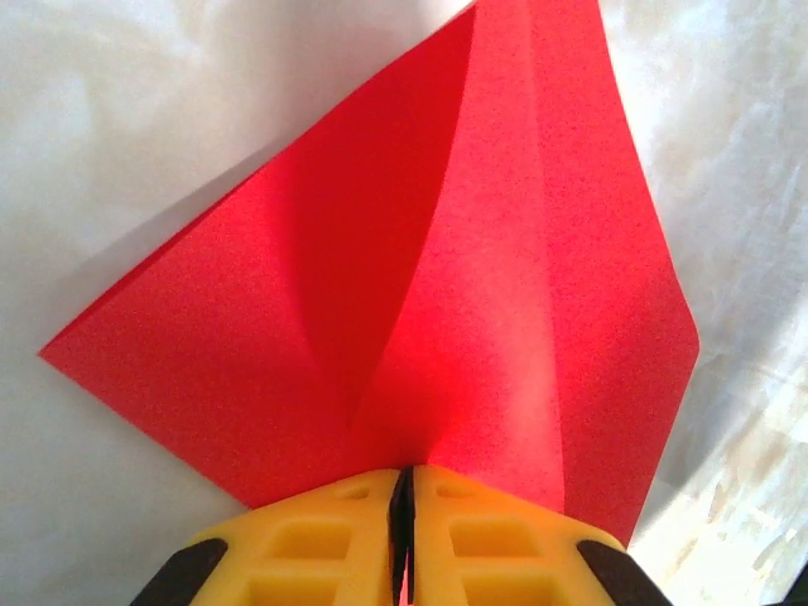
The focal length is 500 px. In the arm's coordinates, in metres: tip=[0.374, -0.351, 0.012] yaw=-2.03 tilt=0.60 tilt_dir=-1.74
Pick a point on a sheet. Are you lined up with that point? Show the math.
Sheet: at (505, 291)
Going straight down, the gripper lands at: (399, 488)
Error right in the picture ~ 0.020 m
Error up in the picture ~ 0.037 m
Picture right, in the arm's axes = (cos(yaw), sin(yaw)) = (cos(-2.03), sin(-2.03)) = (-0.443, -0.896)
Picture up, in the arm's axes = (-sin(yaw), cos(yaw)) = (0.896, -0.443)
Move = error right * picture right + error up * picture up = 0.020 * (-0.443, -0.896) + 0.037 * (0.896, -0.443) = (0.024, -0.034) m
Target = tip + move = (0.374, -0.351) + (0.024, -0.034) = (0.398, -0.385) m
Distance to move = sqrt(0.024**2 + (-0.034)**2) = 0.042 m
Lined up (within 0.02 m)? 0.042 >= 0.02, so no
